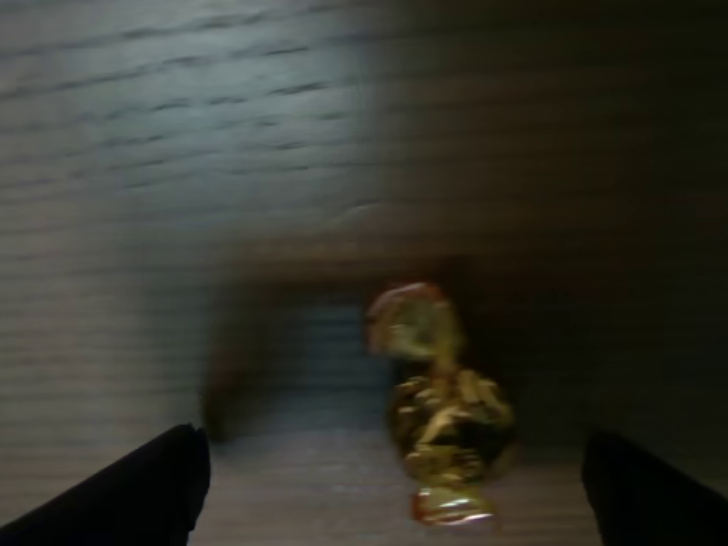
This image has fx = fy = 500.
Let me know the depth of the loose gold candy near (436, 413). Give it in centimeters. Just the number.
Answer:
8.0
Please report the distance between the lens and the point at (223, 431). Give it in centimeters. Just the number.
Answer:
10.3
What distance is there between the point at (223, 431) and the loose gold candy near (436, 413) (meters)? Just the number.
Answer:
0.047
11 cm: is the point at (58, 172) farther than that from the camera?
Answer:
No
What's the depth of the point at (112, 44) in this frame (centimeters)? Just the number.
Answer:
7.3
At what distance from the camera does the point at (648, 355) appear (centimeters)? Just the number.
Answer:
8.8
